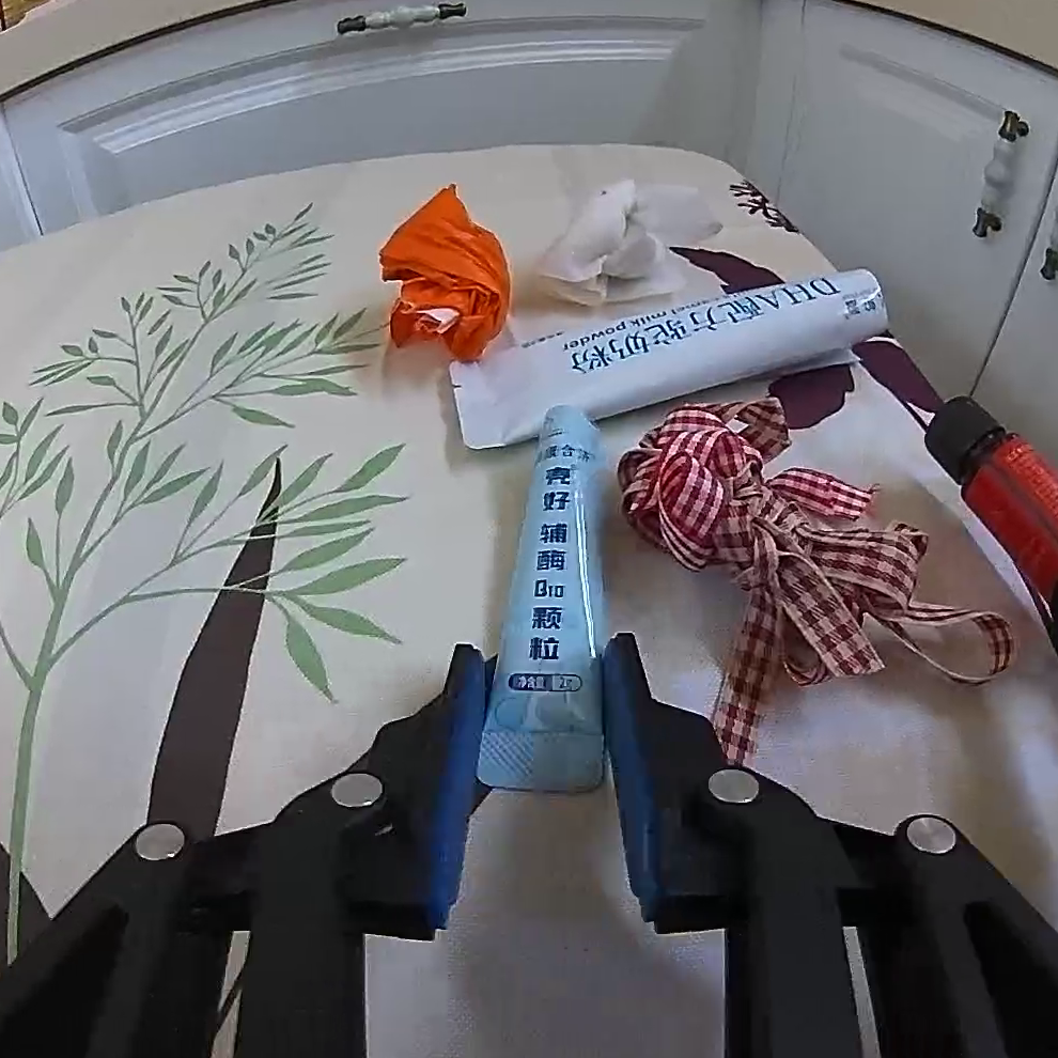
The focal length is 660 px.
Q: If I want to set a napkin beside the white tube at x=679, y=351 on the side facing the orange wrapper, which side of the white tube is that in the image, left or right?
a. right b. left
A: b
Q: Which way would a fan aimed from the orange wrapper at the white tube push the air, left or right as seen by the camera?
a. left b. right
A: b
